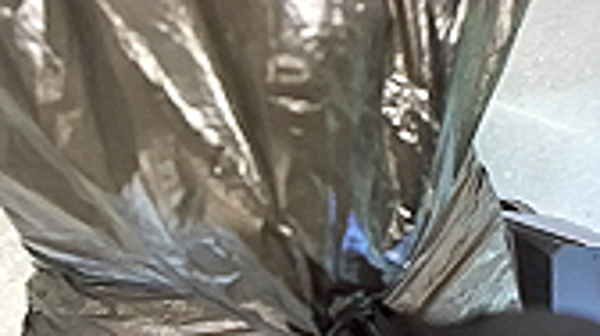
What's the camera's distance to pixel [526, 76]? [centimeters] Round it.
84 cm
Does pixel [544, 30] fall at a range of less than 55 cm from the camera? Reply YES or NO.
NO
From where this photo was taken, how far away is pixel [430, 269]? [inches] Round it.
6 in
